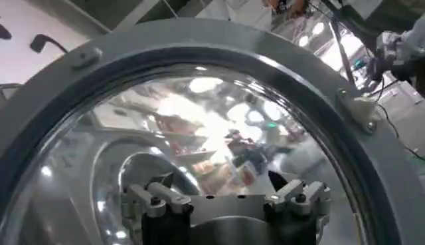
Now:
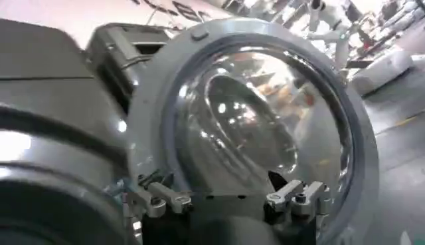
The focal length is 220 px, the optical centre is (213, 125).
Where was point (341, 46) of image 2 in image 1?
[273, 133]
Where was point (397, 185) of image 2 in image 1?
out of view
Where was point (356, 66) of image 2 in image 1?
[282, 152]
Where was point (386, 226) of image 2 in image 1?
out of view
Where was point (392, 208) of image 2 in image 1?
out of view
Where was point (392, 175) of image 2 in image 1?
out of view
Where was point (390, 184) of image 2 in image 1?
out of view
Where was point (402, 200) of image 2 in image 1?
out of view
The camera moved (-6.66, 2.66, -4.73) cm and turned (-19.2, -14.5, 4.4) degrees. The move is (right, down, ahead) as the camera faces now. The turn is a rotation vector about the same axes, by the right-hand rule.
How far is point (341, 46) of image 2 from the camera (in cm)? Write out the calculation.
In image 1: (273, 133)
Lens distortion: small
Without the rotation = (273, 133) rotated by (19.2, 14.5, -4.4) degrees = (342, 45)
Disparity in x = 342 - 341 = 1 px, too small to triangulate
Estimated depth: about 256.6 cm
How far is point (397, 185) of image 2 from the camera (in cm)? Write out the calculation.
In image 1: out of view, so can't triangulate
Estimated depth: about 90.7 cm
